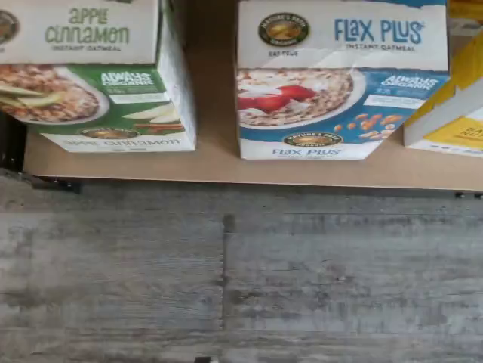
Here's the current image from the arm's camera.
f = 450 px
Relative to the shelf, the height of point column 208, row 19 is 0.000 m.
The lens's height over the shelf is 0.458 m.
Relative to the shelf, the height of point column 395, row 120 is 0.129 m.
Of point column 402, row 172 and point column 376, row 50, point column 402, row 172 is lower.
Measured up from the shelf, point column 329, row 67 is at 0.204 m.
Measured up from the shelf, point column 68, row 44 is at 0.202 m.
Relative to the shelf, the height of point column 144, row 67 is 0.202 m.
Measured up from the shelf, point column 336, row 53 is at 0.206 m.
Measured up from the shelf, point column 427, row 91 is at 0.182 m.
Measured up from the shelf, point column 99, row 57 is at 0.202 m.
